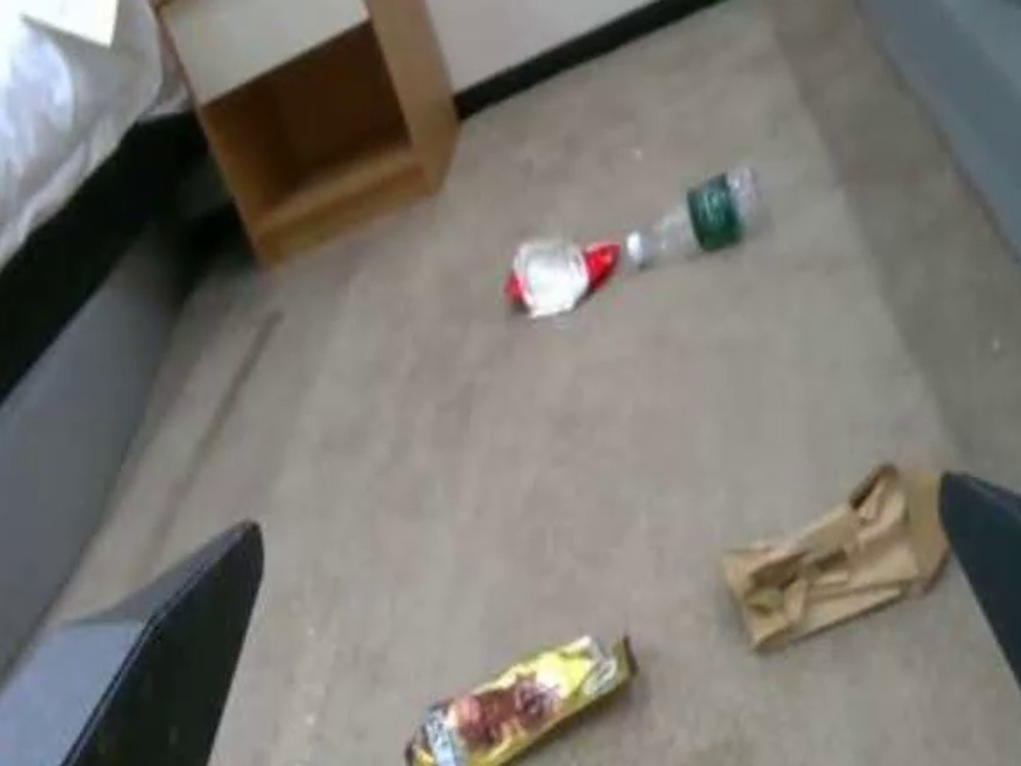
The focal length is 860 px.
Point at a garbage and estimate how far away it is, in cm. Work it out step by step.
Position in the image: (516, 721)
Edge pixels: (490, 677), (529, 751)
Apparent size = √((529 − 490)² + (751 − 677)²) = 84 px
True size ≈ 6.7 cm
Depth = focal length × true size / apparent size = 860 × 6.7 / 84 = 68.6 cm
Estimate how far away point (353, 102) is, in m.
1.905
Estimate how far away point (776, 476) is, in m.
0.795
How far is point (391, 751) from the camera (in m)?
0.751
